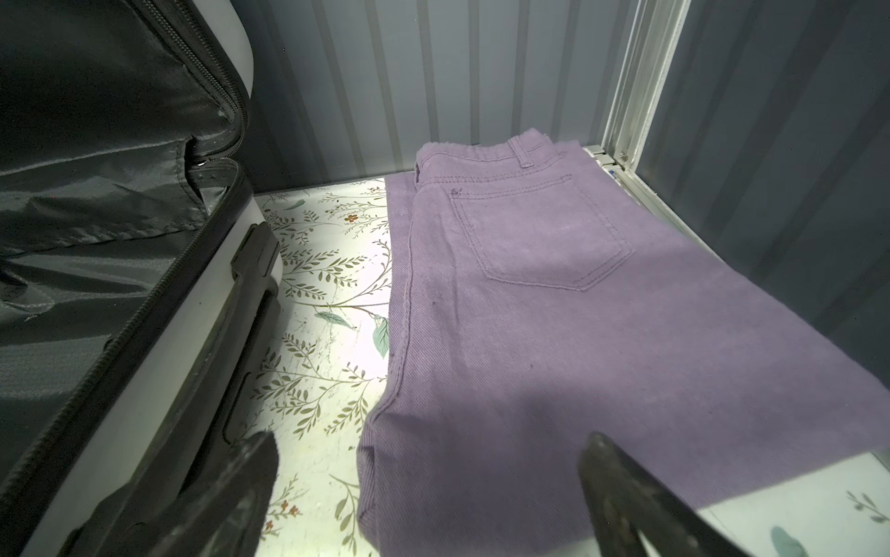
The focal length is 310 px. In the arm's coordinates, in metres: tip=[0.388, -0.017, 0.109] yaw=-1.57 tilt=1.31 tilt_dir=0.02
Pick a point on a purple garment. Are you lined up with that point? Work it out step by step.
Purple garment: pixel (570, 323)
Going straight down, the gripper lands at: (442, 515)
Error right in the picture: about 0.090 m
Error up in the picture: about 0.098 m
Picture right, in the arm's axes = (cos(yaw), sin(yaw)) = (cos(-1.57), sin(-1.57)) = (0.001, -1.000)
Picture up, in the arm's axes = (-sin(yaw), cos(yaw)) = (1.000, 0.001)
Move = error right * picture right + error up * picture up = 0.090 * (0.001, -1.000) + 0.098 * (1.000, 0.001) = (0.098, -0.090) m
New position = tip + move = (0.388, -0.017) + (0.098, -0.090) = (0.486, -0.107) m
Distance to move = sqrt(0.098^2 + (-0.090)^2) = 0.133 m
Lined up (within 0.02 m)? 0.133 >= 0.02, so no
